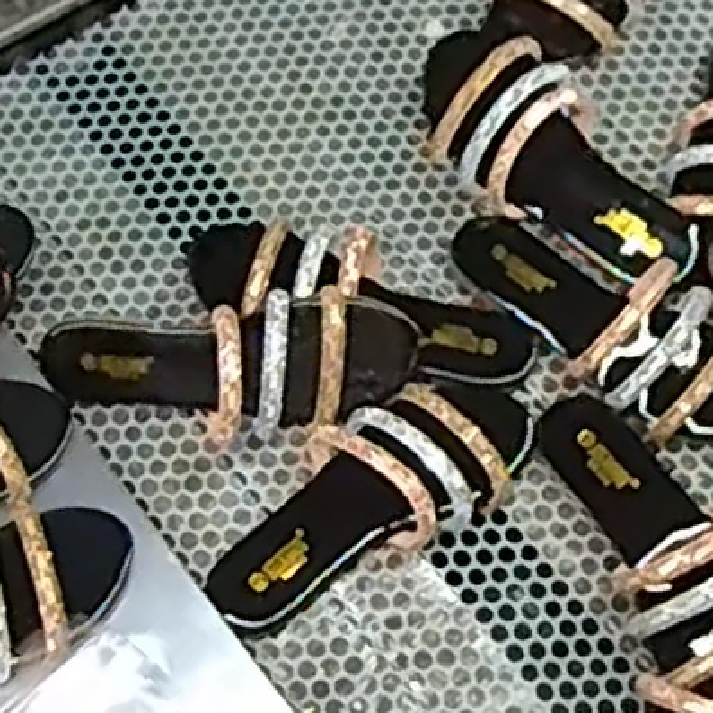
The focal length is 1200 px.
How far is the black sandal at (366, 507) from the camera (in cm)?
77.0
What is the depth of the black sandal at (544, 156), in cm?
85.2
